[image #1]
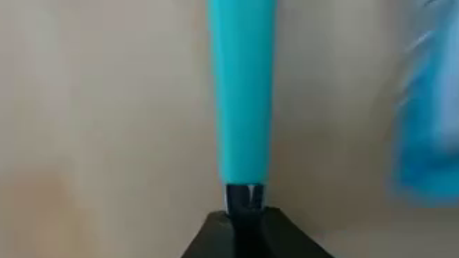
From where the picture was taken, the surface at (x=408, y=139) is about 0.088 m away.
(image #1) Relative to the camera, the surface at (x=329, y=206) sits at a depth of 0.111 m.
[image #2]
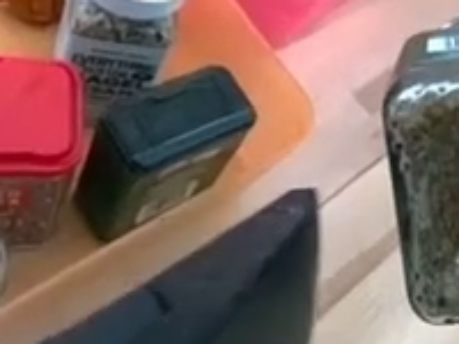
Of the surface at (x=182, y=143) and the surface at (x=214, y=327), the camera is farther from the surface at (x=182, y=143).
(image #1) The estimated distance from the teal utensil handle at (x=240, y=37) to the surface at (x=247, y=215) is 0.039 m.
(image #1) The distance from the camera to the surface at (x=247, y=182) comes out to 0.099 m.
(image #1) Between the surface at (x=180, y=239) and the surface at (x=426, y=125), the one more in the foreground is the surface at (x=426, y=125).
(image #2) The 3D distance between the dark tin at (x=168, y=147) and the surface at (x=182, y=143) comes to 0.006 m.
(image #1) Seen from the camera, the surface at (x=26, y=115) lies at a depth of 0.113 m.
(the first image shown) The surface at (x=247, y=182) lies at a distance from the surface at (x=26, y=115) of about 0.060 m.
